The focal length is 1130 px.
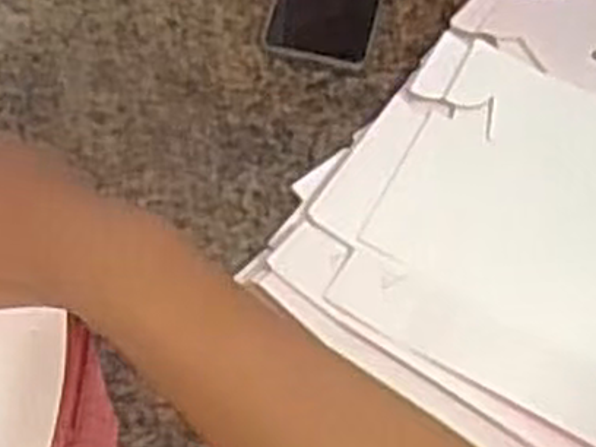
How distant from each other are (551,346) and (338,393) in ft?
1.295

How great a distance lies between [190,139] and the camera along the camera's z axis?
78.8 centimetres

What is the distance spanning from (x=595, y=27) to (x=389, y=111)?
0.546ft

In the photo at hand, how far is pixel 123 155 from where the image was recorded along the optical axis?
0.781m

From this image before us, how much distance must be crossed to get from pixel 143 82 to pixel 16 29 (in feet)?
0.341

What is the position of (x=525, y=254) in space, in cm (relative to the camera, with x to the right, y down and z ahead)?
(15.0, 2.1, 75.2)

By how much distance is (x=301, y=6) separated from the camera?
2.742ft

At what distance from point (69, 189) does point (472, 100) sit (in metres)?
0.416

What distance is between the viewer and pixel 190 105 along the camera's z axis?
80.0 centimetres

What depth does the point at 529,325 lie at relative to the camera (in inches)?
28.84

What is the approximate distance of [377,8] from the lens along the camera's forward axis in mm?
836

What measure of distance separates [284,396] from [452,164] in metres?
0.420

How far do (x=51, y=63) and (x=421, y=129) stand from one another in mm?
269

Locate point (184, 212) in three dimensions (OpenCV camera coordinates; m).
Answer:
(-0.076, -0.007, 0.763)

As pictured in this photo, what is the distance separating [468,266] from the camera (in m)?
0.746

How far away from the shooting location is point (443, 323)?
728 millimetres

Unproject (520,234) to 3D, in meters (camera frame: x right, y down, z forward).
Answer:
(0.148, 0.007, 0.756)

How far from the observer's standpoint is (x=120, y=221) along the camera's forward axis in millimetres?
406
